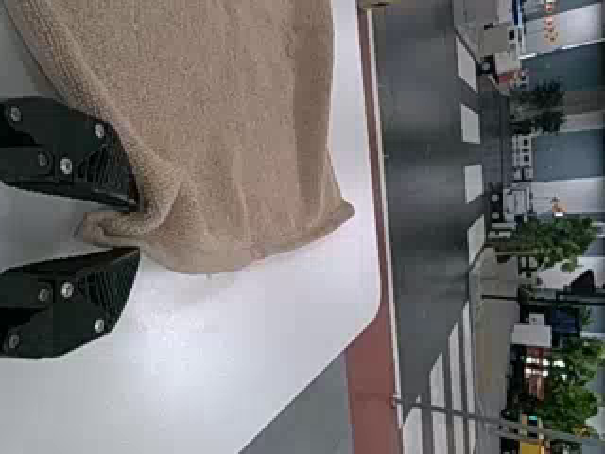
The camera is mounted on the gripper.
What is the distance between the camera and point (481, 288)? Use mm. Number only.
6521
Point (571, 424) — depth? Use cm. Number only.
882.4
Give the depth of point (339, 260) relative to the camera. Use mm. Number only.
469
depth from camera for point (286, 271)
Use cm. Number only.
37.8
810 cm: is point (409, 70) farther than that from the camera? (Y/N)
N
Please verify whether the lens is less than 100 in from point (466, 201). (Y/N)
N
